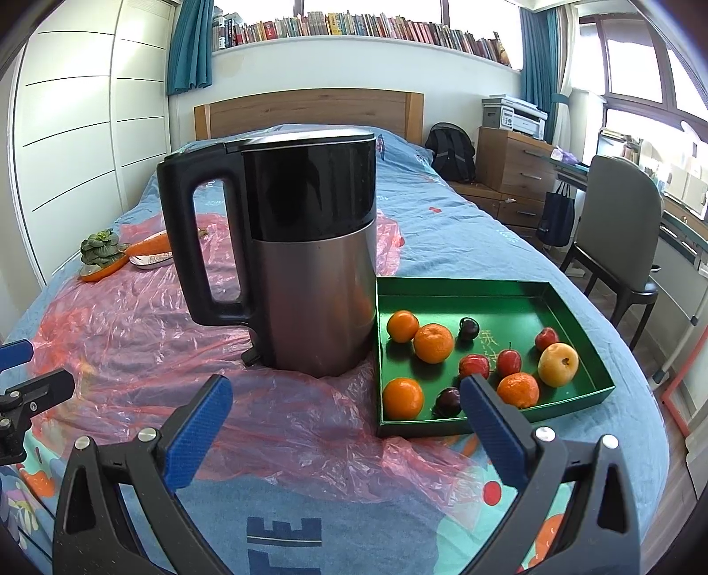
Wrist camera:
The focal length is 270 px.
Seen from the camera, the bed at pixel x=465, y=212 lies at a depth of 30.2 in.
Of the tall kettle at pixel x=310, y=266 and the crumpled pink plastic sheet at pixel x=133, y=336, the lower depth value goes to the tall kettle.
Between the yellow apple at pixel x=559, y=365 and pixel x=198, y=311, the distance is 14.4 in.
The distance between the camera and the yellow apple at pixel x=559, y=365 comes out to 8.9 in.
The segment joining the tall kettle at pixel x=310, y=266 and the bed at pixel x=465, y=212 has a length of 28.5 in.
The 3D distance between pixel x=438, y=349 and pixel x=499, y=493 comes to 6.4 in.
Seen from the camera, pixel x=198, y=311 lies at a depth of 8.1 in.
